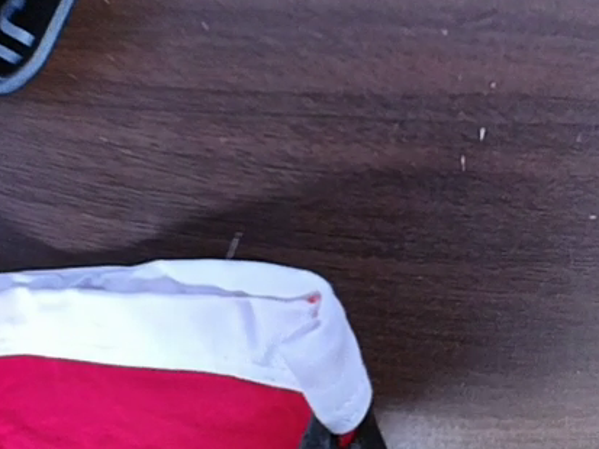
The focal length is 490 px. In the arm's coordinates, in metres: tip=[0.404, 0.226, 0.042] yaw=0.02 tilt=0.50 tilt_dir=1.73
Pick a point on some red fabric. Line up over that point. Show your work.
Red fabric: pixel (23, 433)
Spot straight below the gripper: (350, 382)
Gap right in the image ≈ -0.094 m
Gap up in the image ≈ -0.022 m
Image right, in the arm's axes = (cos(yaw), sin(yaw)) = (cos(0.02), sin(0.02)) = (1.000, 0.020)
Image up, in the arm's axes = (-sin(yaw), cos(yaw)) = (-0.020, 1.000)
Move = gap right × image right + gap up × image up = -0.094 × (1.000, 0.020) + (-0.022) × (-0.020, 1.000) = (-0.094, -0.024) m
Target = tip + move = (0.404, 0.226) + (-0.094, -0.024) = (0.310, 0.202) m
Length of the move = √((-0.094)² + (-0.024)²) = 0.097 m
Lined up already (within 0.02 m)? 0.097 ≥ 0.02, so no
